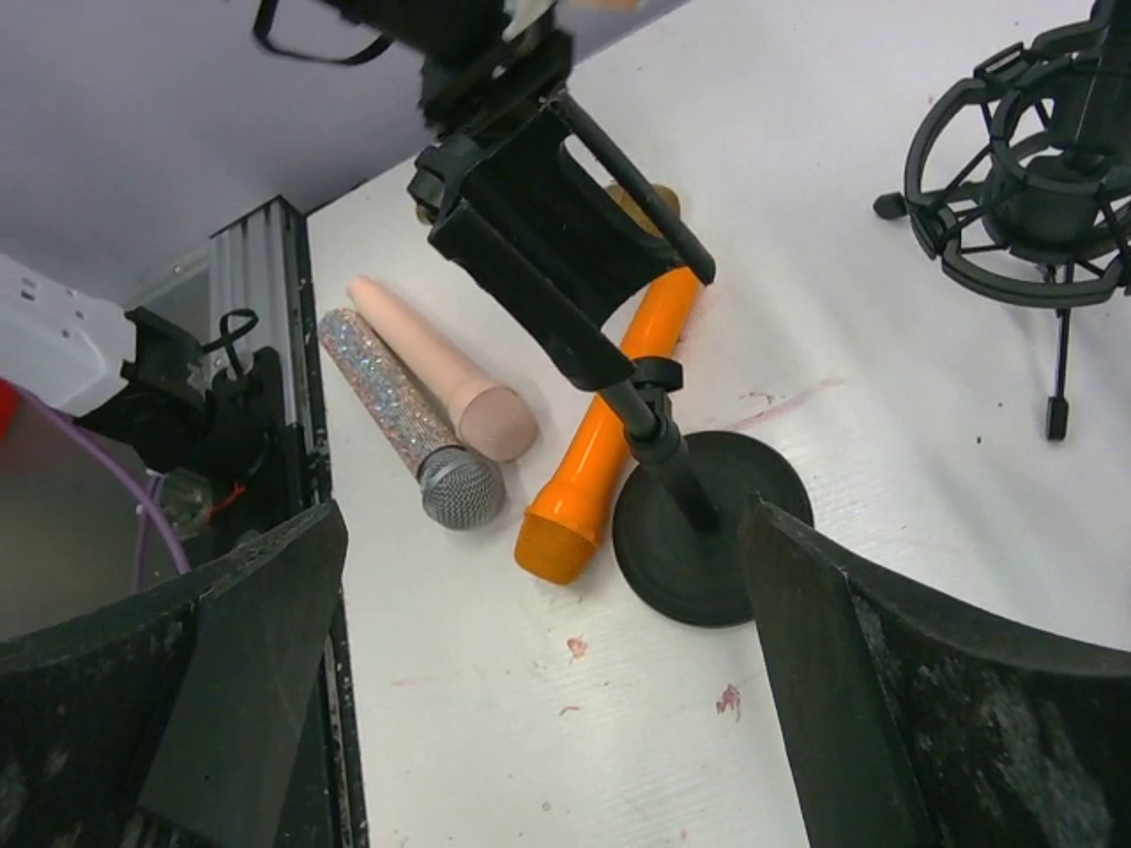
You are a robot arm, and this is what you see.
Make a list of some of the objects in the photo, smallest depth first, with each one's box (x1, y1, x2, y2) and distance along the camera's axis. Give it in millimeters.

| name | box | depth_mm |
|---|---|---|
| black microphone shock mount | [325, 0, 813, 627] | 145 |
| black microphone shock mount | [873, 0, 1131, 442] | 224 |
| orange flashlight | [514, 267, 700, 585] | 396 |
| glittery microphone | [318, 309, 505, 530] | 434 |
| beige cylinder | [348, 276, 537, 461] | 453 |

